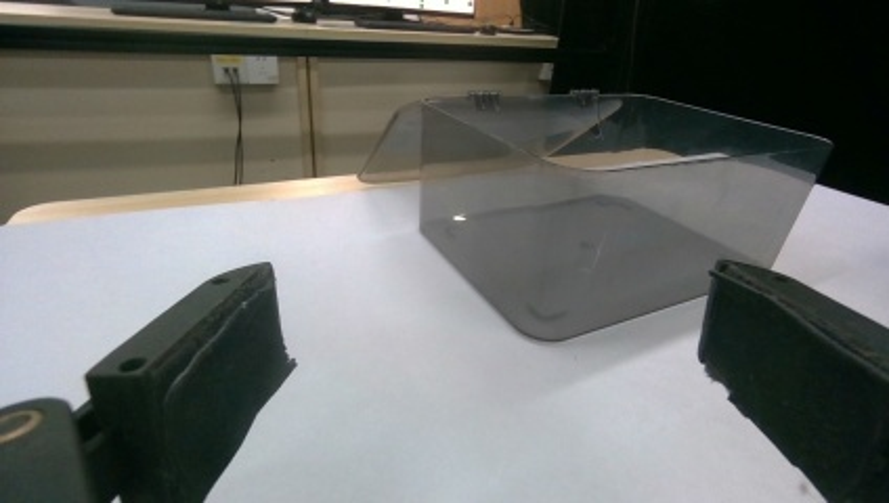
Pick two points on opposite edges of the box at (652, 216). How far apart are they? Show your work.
True size: about 25.0 cm
Edge pixels: (422, 216), (795, 216)
Size in pixels = 795 - 422 = 373 px
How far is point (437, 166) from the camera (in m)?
0.305
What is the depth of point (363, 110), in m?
1.506
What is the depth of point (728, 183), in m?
0.247
